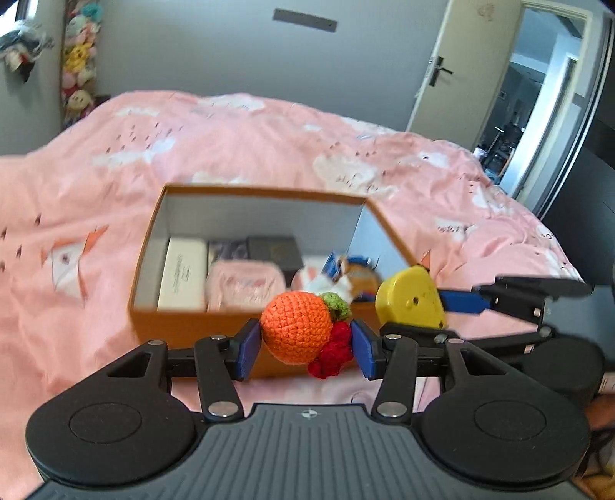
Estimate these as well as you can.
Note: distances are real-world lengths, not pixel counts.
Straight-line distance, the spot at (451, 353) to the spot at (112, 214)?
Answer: 469 mm
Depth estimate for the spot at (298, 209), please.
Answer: 417 mm
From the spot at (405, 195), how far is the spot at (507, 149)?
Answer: 4346 mm
